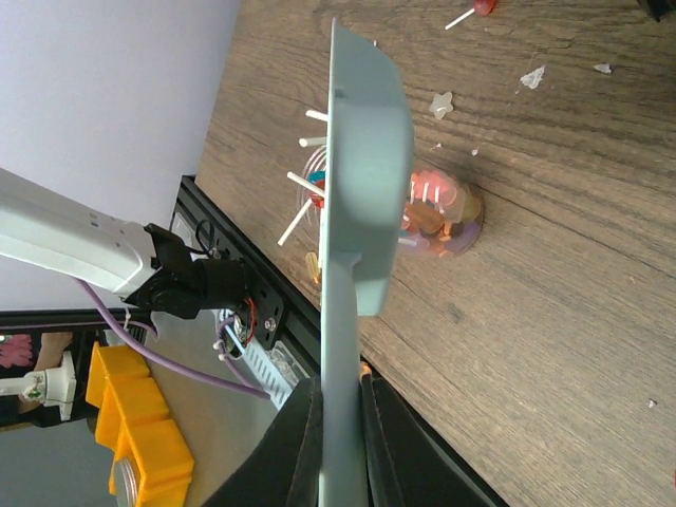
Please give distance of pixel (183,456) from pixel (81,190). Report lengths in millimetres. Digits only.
448

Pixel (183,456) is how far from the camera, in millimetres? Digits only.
629

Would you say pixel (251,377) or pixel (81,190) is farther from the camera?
pixel (81,190)

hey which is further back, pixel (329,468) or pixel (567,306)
pixel (567,306)

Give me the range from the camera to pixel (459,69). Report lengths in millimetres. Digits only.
318

